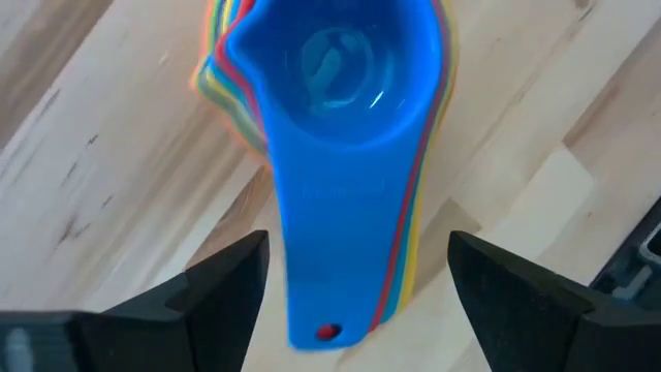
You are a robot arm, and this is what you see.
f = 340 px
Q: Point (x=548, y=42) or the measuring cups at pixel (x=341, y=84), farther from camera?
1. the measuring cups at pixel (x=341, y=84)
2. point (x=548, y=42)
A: 2. point (x=548, y=42)
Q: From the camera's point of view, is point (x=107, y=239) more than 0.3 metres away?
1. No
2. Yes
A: 1. No
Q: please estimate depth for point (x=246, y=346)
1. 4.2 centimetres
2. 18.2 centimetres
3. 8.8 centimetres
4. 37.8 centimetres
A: 3. 8.8 centimetres
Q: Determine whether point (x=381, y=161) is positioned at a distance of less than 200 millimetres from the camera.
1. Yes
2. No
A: 1. Yes
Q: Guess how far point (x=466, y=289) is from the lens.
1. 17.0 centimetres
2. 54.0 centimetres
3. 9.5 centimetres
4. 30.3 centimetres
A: 3. 9.5 centimetres
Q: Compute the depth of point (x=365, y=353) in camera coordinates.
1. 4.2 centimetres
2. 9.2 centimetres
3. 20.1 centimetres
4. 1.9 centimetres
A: 3. 20.1 centimetres
